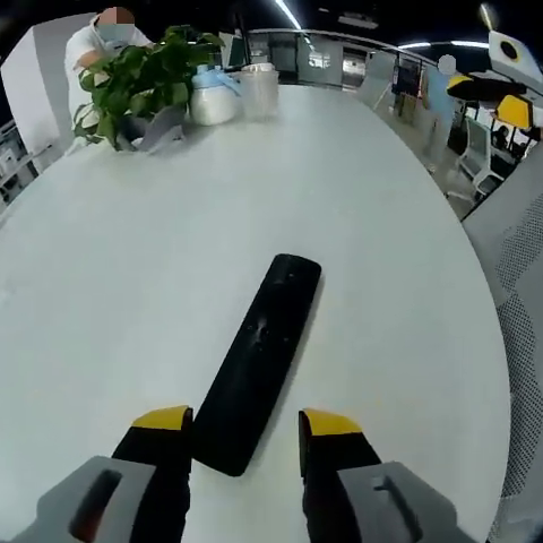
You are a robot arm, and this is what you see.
1. Looking at the long black remote, how wide is it?
0.038 m
2. Need depth of the long black remote from the camera.
0.119 m
